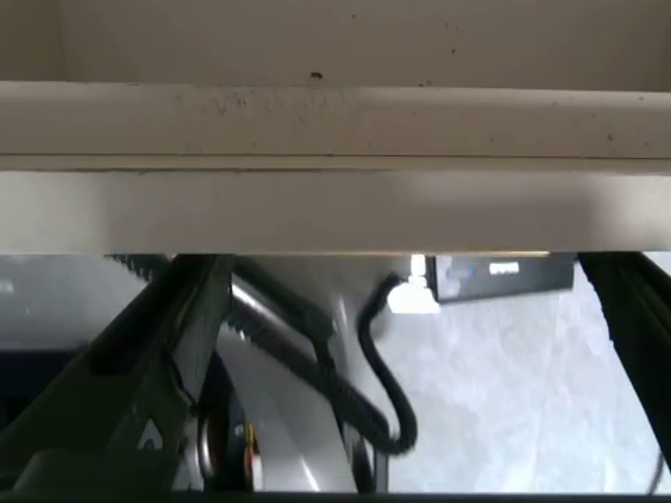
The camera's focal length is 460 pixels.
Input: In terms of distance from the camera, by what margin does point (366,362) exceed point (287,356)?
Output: 25.5 centimeters
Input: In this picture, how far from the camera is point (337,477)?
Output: 51.0 centimeters
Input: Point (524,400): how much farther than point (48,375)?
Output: 28.2 centimeters
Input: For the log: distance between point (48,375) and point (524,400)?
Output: 67.7 centimeters
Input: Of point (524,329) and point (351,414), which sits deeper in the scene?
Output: Point (524,329)
